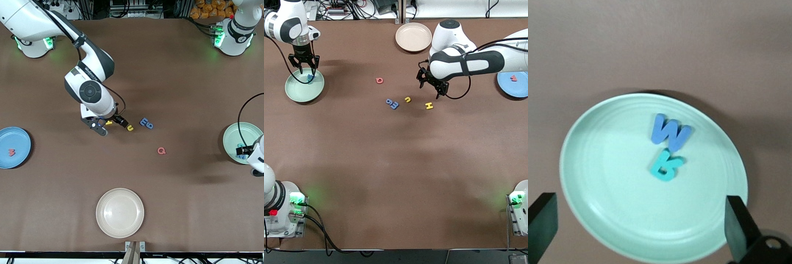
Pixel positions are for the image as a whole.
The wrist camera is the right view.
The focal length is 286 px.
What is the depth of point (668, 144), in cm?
29.3
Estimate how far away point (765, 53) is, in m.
0.260
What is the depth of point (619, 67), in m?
0.293
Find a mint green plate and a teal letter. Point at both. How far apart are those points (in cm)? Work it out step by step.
Mint green plate: at (606, 201), depth ≈ 33.5 cm
Teal letter: at (665, 166), depth ≈ 30.1 cm
Gap in the image plane ≈ 8.4 cm
Depth gap = 33.5 - 30.1 = 3.4 cm
Total distance = √(gap in the image plane² + depth gap²) = √(8.4² + 3.4²) = 9.1 cm
